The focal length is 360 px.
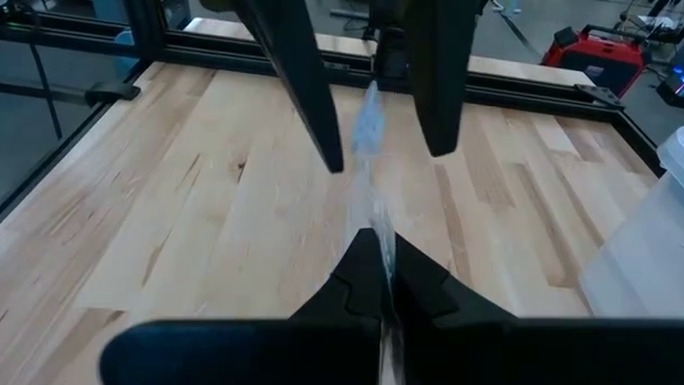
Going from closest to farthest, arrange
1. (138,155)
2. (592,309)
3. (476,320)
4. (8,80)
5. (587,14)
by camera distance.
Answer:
(476,320), (592,309), (138,155), (8,80), (587,14)

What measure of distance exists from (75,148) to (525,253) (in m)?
0.48

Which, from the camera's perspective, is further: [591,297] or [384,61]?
[384,61]

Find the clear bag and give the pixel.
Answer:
(369,207)

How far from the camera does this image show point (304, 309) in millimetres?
61

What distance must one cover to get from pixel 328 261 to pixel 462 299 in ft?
0.86

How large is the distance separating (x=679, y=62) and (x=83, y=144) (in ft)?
12.38

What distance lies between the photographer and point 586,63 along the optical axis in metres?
2.10

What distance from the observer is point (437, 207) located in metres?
0.39

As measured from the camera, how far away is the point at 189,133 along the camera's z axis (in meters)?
0.42

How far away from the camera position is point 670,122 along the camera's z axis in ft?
7.50

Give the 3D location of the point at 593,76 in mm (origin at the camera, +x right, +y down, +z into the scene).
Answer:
(1533, -704, 2156)

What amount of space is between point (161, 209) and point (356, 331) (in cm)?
35.0

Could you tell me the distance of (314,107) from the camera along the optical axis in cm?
9.5

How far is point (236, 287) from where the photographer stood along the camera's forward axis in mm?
293

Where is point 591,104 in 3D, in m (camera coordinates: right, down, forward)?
(0.401, -0.141, 0.570)

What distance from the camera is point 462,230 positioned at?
36.8 cm

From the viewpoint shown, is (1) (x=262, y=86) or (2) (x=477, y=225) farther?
(1) (x=262, y=86)
